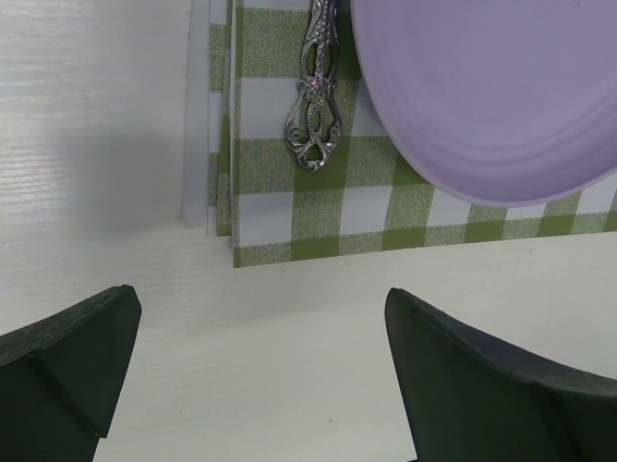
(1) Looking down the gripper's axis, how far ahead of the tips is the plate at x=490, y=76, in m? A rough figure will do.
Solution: about 0.09 metres
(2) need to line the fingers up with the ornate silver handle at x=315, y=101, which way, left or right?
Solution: right
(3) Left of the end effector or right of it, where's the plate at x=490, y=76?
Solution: right
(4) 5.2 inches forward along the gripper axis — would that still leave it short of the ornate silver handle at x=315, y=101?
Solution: no
